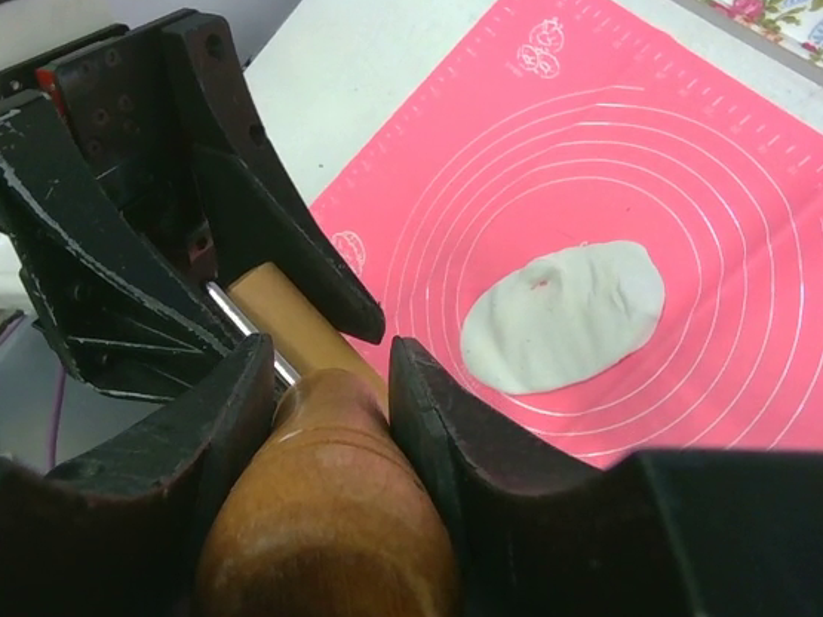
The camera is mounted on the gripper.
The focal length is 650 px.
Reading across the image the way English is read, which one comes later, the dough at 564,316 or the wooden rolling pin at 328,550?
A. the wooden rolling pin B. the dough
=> B. the dough
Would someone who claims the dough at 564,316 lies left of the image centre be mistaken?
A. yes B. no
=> A. yes
